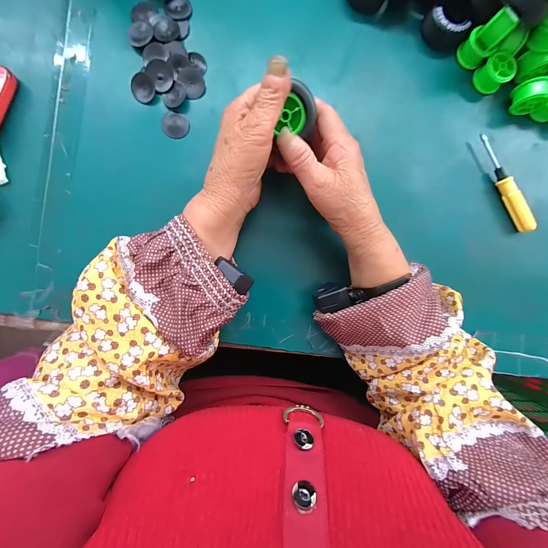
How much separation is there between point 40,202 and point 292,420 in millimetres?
320

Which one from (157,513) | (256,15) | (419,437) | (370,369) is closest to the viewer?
(157,513)

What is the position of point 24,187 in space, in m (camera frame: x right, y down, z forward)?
(-0.253, -0.088, 0.253)

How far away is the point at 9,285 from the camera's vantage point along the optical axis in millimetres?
246

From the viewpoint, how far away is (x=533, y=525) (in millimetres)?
149

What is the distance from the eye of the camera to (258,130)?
0.189 m

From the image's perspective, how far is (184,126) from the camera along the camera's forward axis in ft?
0.876

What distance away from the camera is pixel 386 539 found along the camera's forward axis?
13.6cm

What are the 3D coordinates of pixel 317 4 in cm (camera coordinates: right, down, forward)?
(5.0, -30.7, 28.4)

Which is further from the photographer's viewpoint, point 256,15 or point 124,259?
point 256,15

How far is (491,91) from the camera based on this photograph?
0.300m

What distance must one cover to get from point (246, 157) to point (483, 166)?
11.59 inches

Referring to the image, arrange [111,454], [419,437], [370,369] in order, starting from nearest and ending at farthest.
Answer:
[111,454] < [419,437] < [370,369]

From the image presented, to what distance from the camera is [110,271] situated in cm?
18.2

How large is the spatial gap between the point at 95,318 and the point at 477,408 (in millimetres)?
298

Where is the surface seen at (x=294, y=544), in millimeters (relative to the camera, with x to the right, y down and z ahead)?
(11, 148, 136)

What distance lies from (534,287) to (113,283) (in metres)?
0.478

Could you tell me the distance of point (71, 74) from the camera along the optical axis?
259mm

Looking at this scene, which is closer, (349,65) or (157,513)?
(157,513)

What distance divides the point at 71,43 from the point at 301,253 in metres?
0.330

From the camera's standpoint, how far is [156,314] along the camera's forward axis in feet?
0.615

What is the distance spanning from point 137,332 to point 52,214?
180 mm
